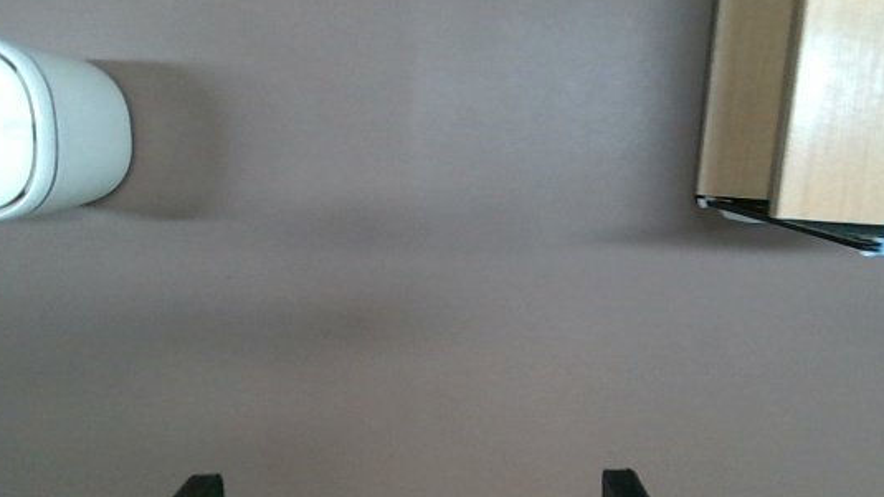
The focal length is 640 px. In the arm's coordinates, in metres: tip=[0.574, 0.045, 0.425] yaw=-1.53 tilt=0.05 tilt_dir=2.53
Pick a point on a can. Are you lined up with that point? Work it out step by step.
Can: pixel (15, 126)
Spot straight below the gripper: (465, 227)
Offset right in the picture ≈ -0.303 m
Offset up in the picture ≈ 0.095 m
Picture right, in the arm's axes = (cos(yaw), sin(yaw)) = (cos(-1.53), sin(-1.53)) = (0.041, -0.999)
Picture up, in the arm's axes = (-sin(yaw), cos(yaw)) = (0.999, 0.041)
Move = offset right × picture right + offset up × picture up = -0.303 × (0.041, -0.999) + 0.095 × (0.999, 0.041) = (0.082, 0.307) m
Goal = tip + move = (0.574, 0.045) + (0.082, 0.307) = (0.656, 0.352) m
Distance to move = √(0.082² + 0.307²) = 0.318 m
Lined up (within 0.02 m)? 0.318 ≥ 0.02, so no
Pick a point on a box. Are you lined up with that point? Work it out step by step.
Box: pixel (848, 32)
Spot straight below the gripper: (465, 227)
Offset right in the picture ≈ 0.244 m
Offset up in the picture ≈ 0.139 m
Picture right, in the arm's axes = (cos(yaw), sin(yaw)) = (cos(-1.53), sin(-1.53)) = (0.041, -0.999)
Picture up, in the arm's axes = (-sin(yaw), cos(yaw)) = (0.999, 0.041)
Move = offset right × picture right + offset up × picture up = 0.244 × (0.041, -0.999) + 0.139 × (0.999, 0.041) = (0.149, -0.238) m
Goal = tip + move = (0.574, 0.045) + (0.149, -0.238) = (0.723, -0.193) m
Distance to move = √(0.149² + (-0.238)²) = 0.281 m
Lined up (within 0.02 m)? 0.281 ≥ 0.02, so no
